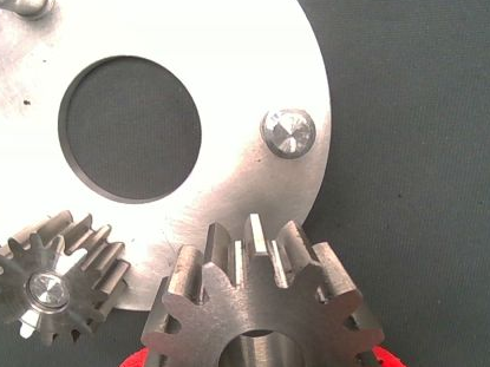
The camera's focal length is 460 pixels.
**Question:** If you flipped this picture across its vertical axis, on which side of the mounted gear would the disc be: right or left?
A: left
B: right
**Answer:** A

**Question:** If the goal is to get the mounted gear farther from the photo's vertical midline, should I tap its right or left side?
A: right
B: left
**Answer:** A

